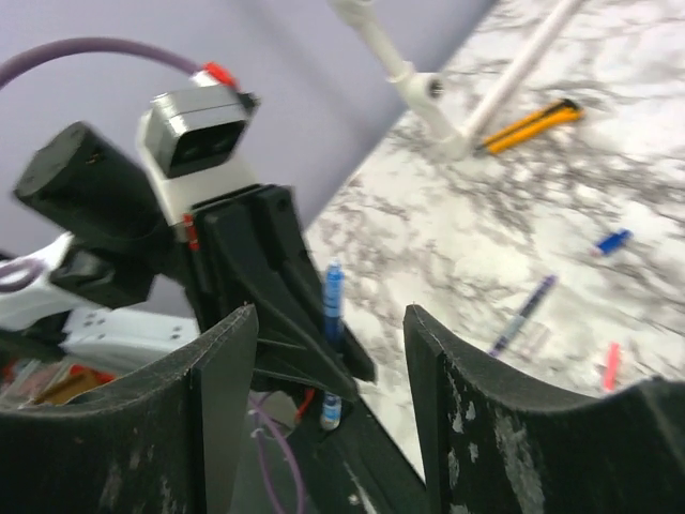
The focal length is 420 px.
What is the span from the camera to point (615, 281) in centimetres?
42.5

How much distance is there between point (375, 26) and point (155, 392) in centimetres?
49.2

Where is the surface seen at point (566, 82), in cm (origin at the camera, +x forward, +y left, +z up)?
(58.0, -30.9, 24.7)

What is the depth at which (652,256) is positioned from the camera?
414 millimetres

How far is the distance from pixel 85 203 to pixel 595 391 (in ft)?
1.46

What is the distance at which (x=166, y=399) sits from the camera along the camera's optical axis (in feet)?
0.25

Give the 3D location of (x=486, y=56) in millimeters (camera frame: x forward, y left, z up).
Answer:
(709, -240, 347)

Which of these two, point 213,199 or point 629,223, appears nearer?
point 213,199

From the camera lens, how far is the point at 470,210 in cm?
57.9

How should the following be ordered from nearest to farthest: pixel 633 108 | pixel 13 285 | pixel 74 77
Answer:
pixel 13 285 < pixel 633 108 < pixel 74 77

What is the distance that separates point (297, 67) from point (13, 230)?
1.625 feet

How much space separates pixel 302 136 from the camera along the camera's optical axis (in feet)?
2.46

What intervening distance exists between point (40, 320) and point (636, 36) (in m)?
0.82

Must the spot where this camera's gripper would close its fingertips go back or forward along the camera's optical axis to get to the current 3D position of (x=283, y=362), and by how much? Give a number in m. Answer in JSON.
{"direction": "forward", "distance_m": 0.091}

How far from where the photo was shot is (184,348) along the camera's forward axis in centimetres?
10.3

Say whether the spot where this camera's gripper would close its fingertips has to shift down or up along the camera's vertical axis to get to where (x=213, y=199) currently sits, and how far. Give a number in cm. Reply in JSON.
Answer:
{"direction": "up", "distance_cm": 5.3}

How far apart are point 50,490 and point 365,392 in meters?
0.52

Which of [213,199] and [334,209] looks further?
[334,209]

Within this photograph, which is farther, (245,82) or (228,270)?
(245,82)

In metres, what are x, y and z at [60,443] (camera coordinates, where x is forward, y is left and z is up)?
(0.048, 0.033, -0.021)

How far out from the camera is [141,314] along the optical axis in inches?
20.30

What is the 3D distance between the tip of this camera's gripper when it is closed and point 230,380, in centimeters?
4.6

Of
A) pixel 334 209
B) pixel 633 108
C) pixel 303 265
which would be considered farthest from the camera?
pixel 334 209

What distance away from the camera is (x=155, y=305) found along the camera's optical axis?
2.479 ft

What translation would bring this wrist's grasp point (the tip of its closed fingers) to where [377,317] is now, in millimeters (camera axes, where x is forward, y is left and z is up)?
(443, -50, -61)

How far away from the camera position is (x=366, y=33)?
471 mm

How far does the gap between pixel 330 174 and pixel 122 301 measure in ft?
1.79
